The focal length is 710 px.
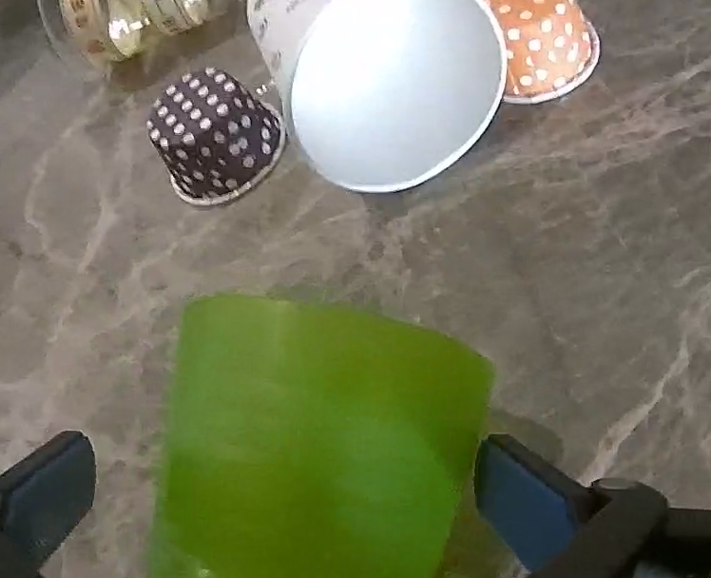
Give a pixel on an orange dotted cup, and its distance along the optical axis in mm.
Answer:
(546,28), 207 mm

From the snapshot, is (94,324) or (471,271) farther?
(94,324)

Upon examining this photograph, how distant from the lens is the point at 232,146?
0.245m

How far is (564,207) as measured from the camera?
204 millimetres

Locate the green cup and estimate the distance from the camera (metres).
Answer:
(308, 479), 0.114 metres

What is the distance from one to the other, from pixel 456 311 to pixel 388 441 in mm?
89

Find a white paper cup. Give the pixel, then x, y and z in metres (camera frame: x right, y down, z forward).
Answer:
(379, 80), at (0.008, -0.059, 0.197)

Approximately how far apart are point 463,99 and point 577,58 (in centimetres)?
4.5

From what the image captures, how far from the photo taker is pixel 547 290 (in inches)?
7.64

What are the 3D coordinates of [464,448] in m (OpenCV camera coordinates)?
(0.021, 0.030, 0.131)

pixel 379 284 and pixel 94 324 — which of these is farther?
pixel 94 324

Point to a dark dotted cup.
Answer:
(213,137)

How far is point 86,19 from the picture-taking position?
11.11 inches

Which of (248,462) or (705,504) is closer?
(248,462)

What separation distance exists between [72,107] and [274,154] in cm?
14.5

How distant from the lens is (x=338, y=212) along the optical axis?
0.235m

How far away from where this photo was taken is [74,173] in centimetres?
30.4

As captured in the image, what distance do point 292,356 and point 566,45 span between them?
6.11 inches

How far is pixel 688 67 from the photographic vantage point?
21.0cm

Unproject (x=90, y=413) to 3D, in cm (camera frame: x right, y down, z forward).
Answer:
(-9.2, 4.4, 23.4)

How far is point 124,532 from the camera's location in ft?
0.676
